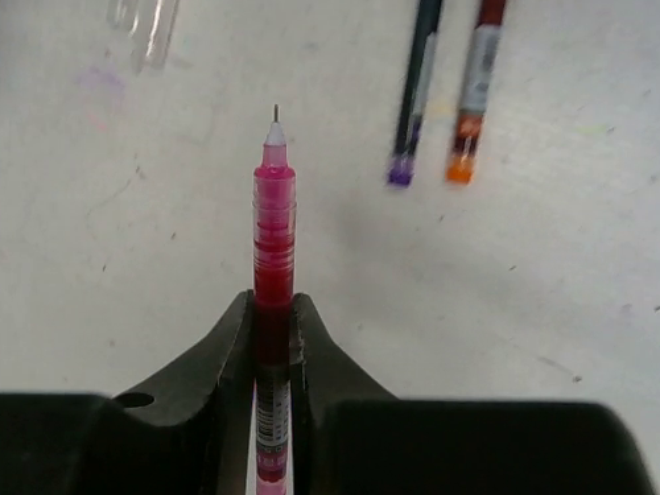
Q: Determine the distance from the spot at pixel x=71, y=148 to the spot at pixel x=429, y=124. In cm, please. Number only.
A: 16.7
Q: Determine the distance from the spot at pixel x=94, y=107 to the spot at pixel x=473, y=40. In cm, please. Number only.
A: 17.0
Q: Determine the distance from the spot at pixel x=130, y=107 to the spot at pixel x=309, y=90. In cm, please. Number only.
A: 8.5
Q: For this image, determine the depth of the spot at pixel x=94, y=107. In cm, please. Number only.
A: 23.6
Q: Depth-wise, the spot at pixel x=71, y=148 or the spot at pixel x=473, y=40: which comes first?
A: spot at pixel x=473, y=40
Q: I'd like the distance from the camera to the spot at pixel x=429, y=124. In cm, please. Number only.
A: 21.1
